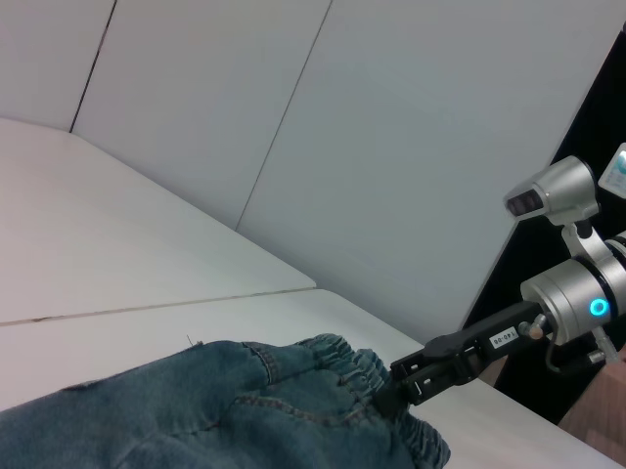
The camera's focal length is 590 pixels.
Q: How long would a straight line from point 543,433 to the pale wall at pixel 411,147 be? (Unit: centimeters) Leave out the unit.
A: 39.9
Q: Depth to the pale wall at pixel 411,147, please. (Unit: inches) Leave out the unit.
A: 32.7
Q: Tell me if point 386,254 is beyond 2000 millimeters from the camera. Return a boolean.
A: False
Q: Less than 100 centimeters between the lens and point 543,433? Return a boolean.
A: True
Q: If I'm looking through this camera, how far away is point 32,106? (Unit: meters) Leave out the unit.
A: 1.007
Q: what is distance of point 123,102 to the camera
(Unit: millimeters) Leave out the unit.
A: 1044
